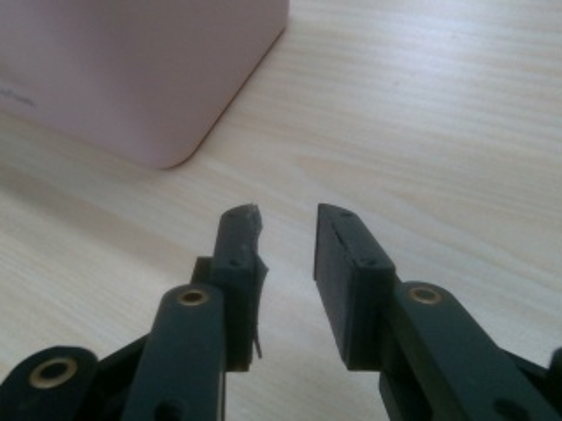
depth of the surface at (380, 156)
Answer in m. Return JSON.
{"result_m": 0.184}

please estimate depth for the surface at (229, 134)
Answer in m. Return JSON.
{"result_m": 0.204}

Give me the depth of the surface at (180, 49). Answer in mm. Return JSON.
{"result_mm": 165}

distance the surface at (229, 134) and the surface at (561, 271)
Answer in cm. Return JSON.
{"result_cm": 15.5}

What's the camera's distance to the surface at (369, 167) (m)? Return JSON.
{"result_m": 0.181}

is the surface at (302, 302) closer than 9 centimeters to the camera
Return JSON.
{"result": false}

